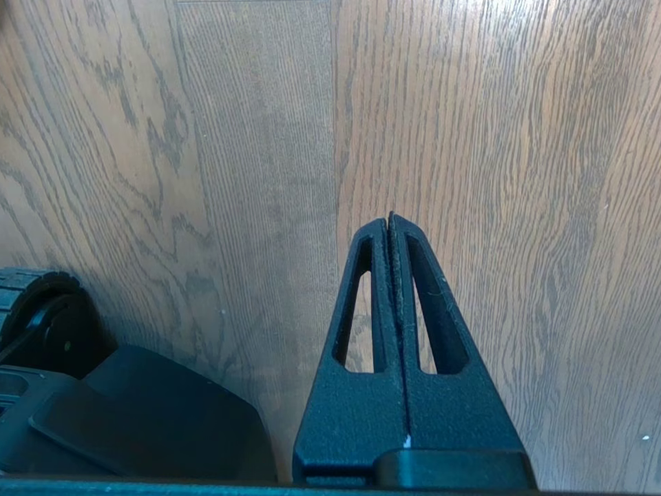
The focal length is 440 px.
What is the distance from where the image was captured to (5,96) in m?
0.41

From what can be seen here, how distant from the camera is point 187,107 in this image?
40.0cm

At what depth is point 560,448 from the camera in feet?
1.83

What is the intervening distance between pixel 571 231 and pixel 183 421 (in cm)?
41.4

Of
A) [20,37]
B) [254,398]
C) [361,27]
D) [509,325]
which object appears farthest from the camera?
[254,398]

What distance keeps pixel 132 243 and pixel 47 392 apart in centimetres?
18.9

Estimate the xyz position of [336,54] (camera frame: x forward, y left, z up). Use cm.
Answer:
(36.9, -0.4, 16.3)

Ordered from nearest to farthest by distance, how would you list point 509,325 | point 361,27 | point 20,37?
point 361,27 < point 20,37 < point 509,325

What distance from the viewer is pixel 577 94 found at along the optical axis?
367mm

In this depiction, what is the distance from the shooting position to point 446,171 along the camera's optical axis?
0.40m

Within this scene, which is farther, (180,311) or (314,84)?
(180,311)

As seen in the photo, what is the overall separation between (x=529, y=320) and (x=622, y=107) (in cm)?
23.0

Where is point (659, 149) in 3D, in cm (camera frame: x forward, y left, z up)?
(38.3, -29.9, 9.0)

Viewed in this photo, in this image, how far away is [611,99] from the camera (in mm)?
367

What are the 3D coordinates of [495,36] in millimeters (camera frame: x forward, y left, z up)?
(352, -134, 172)

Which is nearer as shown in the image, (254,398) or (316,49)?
(316,49)

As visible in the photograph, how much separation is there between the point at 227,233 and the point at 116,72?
0.567 ft

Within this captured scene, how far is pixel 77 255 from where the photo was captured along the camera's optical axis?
1.580ft

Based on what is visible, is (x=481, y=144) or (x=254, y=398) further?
(x=254, y=398)

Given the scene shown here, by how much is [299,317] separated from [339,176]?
16.7cm

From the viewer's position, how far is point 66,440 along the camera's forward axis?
0.970 ft

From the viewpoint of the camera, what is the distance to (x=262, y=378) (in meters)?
0.54

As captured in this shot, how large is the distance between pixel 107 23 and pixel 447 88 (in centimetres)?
29.2
